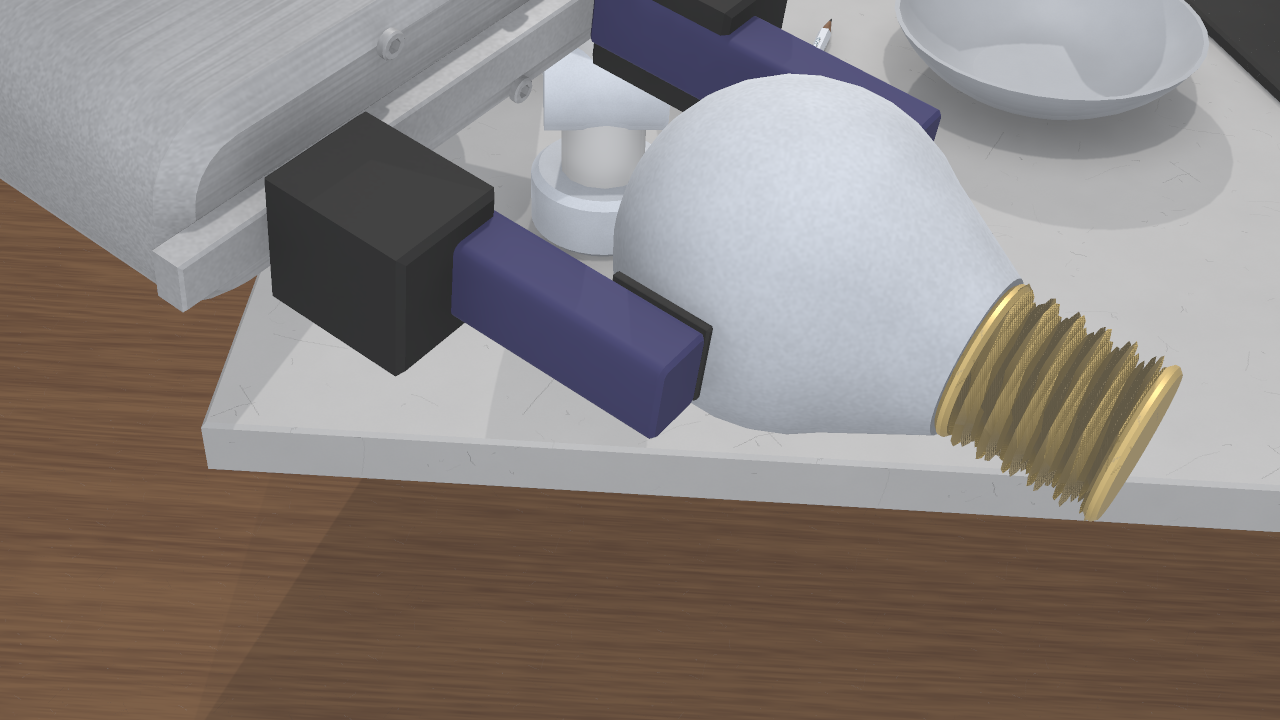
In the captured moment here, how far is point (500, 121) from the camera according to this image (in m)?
0.99

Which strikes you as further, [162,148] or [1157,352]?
[1157,352]

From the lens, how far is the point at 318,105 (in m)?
0.25

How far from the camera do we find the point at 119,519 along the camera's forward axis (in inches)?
72.59

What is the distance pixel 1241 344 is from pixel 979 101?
233 millimetres

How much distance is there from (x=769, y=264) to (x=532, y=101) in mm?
794

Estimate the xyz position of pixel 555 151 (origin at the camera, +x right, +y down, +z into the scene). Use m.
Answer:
(-0.045, -0.111, 0.903)

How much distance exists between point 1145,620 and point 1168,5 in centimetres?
90.6

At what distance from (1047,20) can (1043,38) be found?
0.02 m

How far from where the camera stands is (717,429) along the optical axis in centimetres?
79.0

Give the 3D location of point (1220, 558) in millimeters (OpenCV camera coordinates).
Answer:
(636, 217, 1856)

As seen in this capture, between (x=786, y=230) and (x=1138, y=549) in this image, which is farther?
(x=1138, y=549)

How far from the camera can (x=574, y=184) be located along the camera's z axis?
880mm

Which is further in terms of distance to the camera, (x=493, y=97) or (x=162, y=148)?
(x=493, y=97)

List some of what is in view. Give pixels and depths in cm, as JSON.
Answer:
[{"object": "bulb", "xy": [872, 290], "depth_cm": 23.1}]

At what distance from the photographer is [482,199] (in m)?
0.24

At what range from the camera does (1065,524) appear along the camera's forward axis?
188.8 cm

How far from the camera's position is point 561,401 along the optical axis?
802 mm
